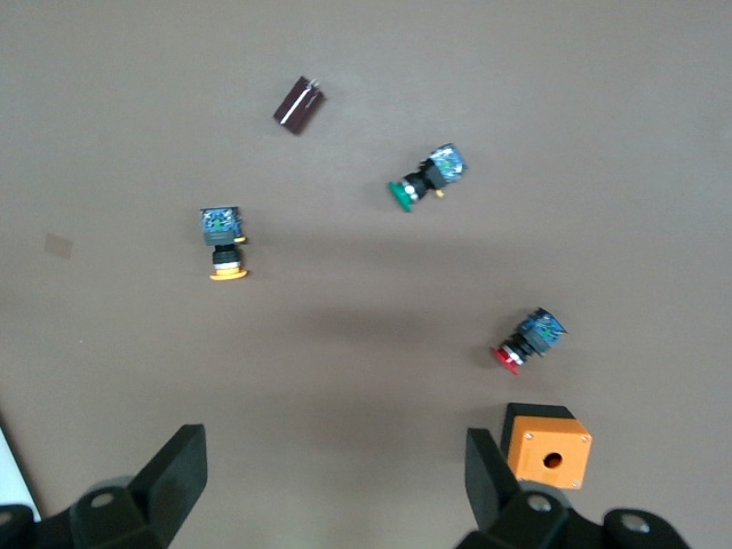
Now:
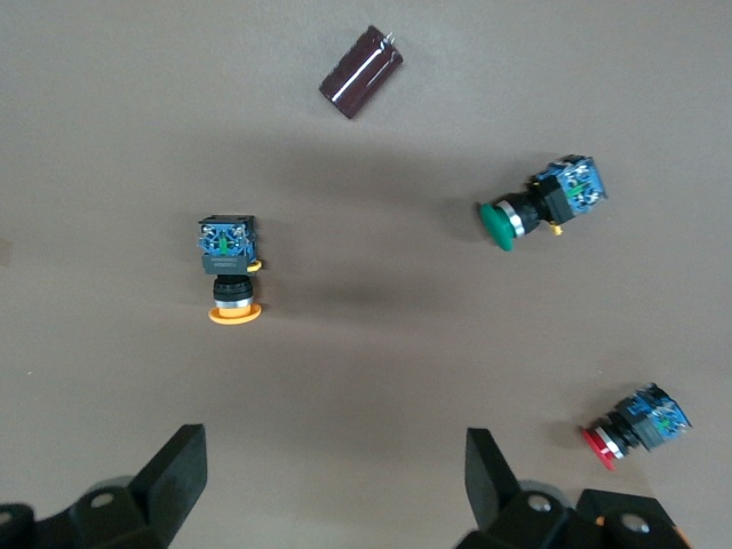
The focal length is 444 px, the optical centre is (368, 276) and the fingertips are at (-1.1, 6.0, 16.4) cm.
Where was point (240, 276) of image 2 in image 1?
[230, 245]
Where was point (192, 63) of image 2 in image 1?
[191, 110]
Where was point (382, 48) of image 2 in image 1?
[309, 88]
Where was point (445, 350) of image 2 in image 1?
[382, 294]
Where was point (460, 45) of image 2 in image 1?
[361, 83]
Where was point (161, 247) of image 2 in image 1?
[175, 234]
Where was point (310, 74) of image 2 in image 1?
[267, 109]
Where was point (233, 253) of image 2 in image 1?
[225, 229]
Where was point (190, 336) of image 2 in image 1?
[197, 297]
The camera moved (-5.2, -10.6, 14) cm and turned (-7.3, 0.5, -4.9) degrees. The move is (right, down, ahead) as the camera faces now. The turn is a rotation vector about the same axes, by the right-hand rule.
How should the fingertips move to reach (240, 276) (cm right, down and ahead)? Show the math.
Same point in image 1: (230, 245)
Lens distortion: small
Without the rotation = (230, 245) rotated by (7.3, -0.5, 4.9) degrees = (229, 175)
Shift in y = 175 - 276 = -101 px
Pixels from centre = 175 - 276 = -101 px
Depth = (focal length · move down - pixels from centre · move ahead) / shift = (444 · (-10.6) - (-101) · 14) / (-101) = (-4706.4 - (-1414)) / (-101) = -3292.4 / (-101) = 32.6 cm
Right of the camera = (x - centre x) · depth / focal length = (240 - 368) · 32.6 / 444 = -9.4 cm
Down from the camera = (y - centre y) · depth / focal length = (276 - 276) · 32.6 / 444 = 0.0 cm
From the fingertips = (right, down, depth) - fingertips = (-9.4, 0.0, 32.6) - (-1.1, 6.0, 16.4) = (-8.3, -6.0, 16.2) cm
Would closing now pinch that exact spot? no
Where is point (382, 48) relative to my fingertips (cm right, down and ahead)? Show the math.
Same point in image 1: (309, 88)
Lens distortion: small
Without the rotation = (309, 88) rotated by (7.3, -0.5, 4.9) degrees = (321, 12)
Shift in x = 321 - 382 = -61 px
Pixels from centre = 321 - 368 = -47 px
Depth = (focal length · move right - pixels from centre · move ahead) / shift = (444 · (-5.2) - (-47) · 14) / (-61) = (-2308.8 - (-658)) / (-61) = -1650.8 / (-61) = 27.1 cm
Right of the camera = (x - centre x) · depth / focal length = (382 - 368) · 27.1 / 444 = 0.9 cm
Down from the camera = (y - centre y) · depth / focal length = (48 - 276) · 27.1 / 444 = -13.9 cm
From the fingertips = (right, down, depth) - fingertips = (0.9, -13.9, 27.1) - (-1.1, 6.0, 16.4) = (2.0, -19.9, 10.7) cm
Would closing now pinch that exact spot? no
